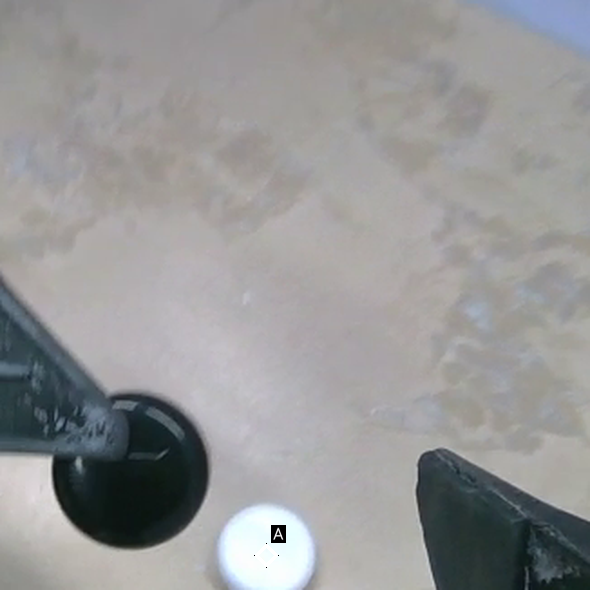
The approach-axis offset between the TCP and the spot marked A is 73 mm.
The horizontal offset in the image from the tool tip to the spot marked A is 28 mm to the right.
